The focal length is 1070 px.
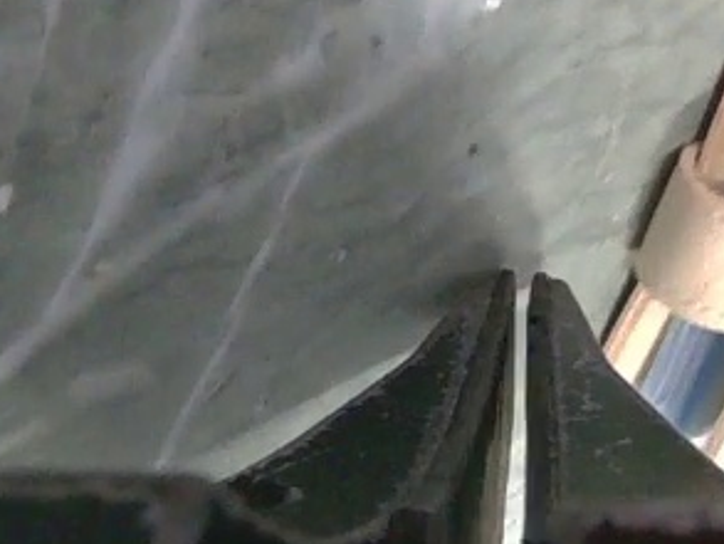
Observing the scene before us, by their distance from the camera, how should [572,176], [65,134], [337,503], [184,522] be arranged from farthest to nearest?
1. [572,176]
2. [65,134]
3. [337,503]
4. [184,522]

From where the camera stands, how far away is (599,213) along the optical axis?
0.15 m

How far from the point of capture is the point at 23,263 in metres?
0.10

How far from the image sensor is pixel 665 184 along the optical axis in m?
0.16

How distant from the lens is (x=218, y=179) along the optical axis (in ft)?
0.36

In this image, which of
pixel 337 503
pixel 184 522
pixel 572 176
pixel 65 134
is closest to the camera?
pixel 184 522

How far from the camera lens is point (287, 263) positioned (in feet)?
0.41

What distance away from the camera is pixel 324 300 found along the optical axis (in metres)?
0.13

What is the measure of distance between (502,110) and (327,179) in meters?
0.02

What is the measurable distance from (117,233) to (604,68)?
0.206 ft

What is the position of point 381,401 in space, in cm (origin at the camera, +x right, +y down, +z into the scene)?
(0.2, 1.2, 10.0)

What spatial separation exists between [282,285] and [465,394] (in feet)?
0.09

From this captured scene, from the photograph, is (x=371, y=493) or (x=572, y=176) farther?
(x=572, y=176)

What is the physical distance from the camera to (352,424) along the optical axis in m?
0.09

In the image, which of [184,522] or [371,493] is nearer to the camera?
[184,522]

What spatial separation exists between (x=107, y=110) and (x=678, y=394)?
4.65 inches

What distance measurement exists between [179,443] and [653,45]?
0.08m

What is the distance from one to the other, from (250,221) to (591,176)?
5.3 centimetres

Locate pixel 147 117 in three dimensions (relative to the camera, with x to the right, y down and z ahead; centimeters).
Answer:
(-1.9, -1.4, 10.1)

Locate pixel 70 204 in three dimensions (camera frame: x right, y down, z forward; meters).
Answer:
(-0.026, -0.006, 0.103)

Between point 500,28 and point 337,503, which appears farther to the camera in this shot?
point 500,28

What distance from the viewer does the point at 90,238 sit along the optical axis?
0.352 feet

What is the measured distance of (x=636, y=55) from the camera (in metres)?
0.13
